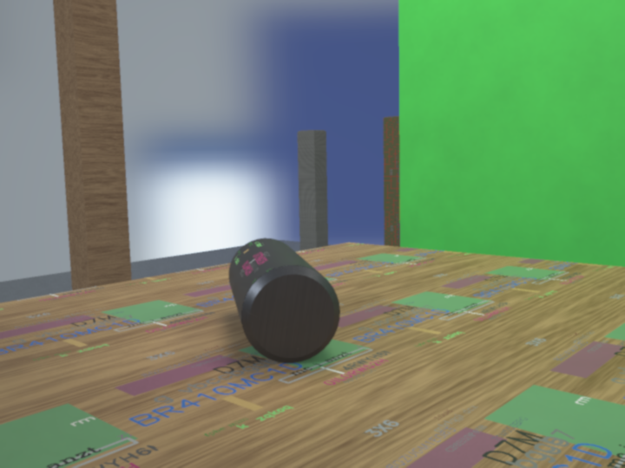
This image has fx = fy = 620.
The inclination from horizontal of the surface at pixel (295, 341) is 90°.
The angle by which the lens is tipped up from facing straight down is 83°.
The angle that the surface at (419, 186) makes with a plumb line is 0°.
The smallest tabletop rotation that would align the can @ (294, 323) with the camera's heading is 10°.
